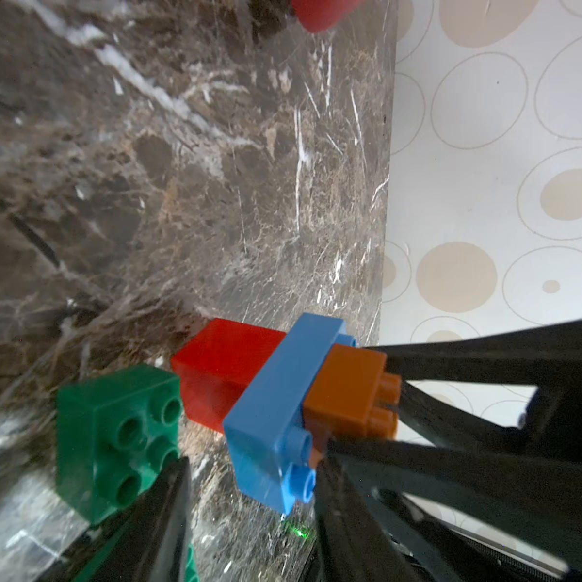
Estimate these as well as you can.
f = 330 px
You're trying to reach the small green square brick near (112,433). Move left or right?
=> left
